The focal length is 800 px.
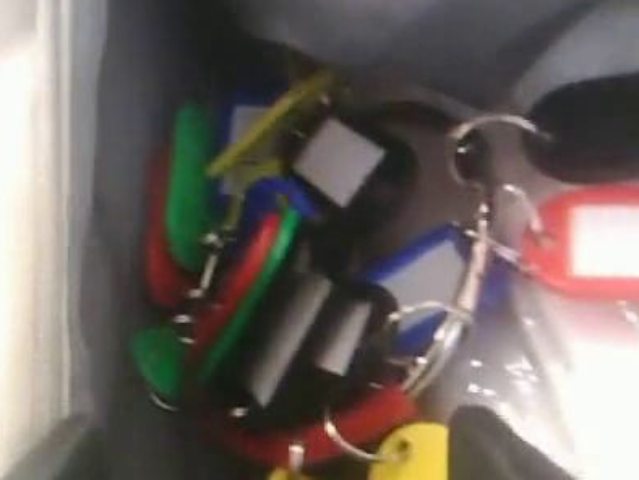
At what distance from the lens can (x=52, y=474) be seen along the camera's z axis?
91 mm

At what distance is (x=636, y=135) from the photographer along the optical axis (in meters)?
0.176

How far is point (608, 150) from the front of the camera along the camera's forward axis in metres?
0.177

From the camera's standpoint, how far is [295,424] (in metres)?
0.171

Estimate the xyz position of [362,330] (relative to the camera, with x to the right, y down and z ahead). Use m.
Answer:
(0.009, 0.018, 0.163)

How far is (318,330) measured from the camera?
16.5cm

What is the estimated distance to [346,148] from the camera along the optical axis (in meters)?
0.180

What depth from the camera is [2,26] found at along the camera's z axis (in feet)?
0.412

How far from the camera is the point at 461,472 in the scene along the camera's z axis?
0.100m

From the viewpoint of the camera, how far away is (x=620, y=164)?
17.6cm
